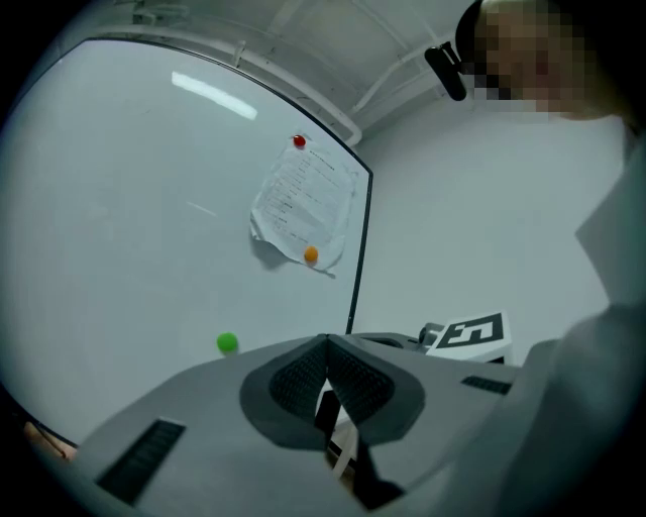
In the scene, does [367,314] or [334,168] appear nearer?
[334,168]

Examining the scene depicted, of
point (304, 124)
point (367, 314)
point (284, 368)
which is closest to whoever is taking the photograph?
point (284, 368)

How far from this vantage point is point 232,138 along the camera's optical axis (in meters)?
0.21

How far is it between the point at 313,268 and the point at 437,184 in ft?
4.06

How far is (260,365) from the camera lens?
0.07 meters

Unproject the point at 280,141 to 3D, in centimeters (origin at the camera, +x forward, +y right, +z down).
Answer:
(27.0, -9.3, -24.8)

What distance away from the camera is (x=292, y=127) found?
0.29 m

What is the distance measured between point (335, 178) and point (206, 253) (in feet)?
1.09

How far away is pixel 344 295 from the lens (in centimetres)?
35.4

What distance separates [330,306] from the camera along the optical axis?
1.065 feet

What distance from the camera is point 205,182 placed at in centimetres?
18.4

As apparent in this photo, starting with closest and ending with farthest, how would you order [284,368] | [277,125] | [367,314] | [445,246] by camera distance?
1. [284,368]
2. [277,125]
3. [445,246]
4. [367,314]

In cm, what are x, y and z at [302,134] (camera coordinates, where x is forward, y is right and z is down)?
(30.8, -5.2, -30.2)

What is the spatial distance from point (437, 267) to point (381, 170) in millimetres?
1182

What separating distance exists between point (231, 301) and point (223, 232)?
0.10 metres

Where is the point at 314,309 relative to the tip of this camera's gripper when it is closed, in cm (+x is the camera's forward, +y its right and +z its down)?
(18.7, -2.7, 4.8)

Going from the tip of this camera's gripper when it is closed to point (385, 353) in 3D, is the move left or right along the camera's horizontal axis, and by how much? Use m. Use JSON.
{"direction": "right", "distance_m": 0.028}

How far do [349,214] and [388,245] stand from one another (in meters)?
0.86

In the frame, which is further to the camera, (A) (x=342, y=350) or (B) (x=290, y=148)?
(B) (x=290, y=148)

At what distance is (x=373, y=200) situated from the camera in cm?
138.7

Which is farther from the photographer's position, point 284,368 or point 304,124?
point 304,124

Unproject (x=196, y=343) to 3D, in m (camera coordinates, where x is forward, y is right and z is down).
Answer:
(0.161, -0.180, 0.120)

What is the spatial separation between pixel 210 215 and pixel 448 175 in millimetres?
1422

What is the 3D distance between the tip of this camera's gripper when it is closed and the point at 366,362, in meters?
0.04

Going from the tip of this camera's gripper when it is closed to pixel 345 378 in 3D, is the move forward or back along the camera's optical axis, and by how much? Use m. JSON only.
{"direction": "back", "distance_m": 0.029}

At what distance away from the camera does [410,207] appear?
1074 mm

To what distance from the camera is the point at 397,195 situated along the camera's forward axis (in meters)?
1.20
